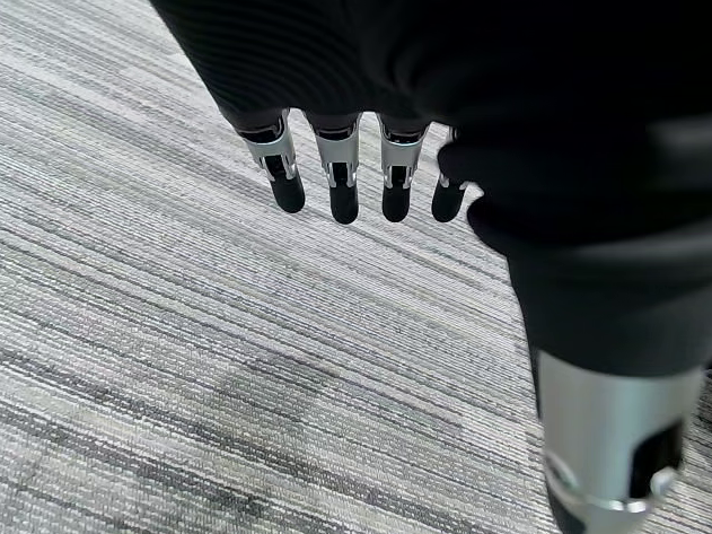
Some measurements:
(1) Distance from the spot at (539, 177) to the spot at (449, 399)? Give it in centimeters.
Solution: approx. 37 centimeters
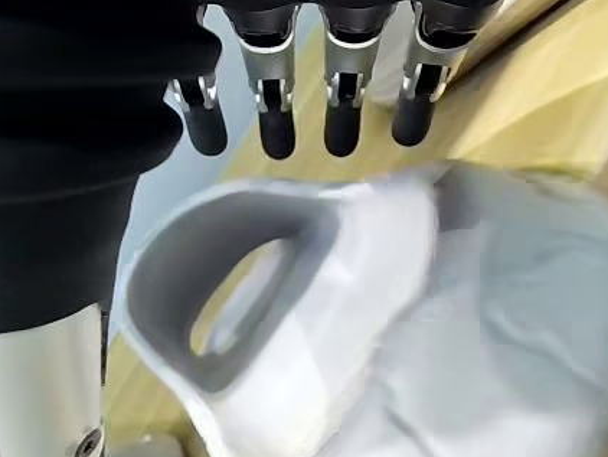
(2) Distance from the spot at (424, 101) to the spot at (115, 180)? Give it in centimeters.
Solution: approx. 10 centimeters
